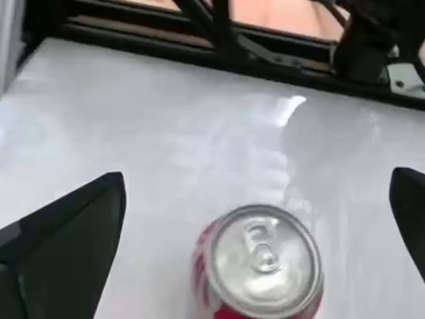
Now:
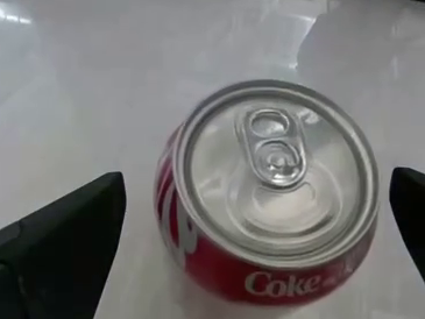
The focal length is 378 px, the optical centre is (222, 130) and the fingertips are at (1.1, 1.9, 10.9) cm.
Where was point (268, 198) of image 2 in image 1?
[259, 278]
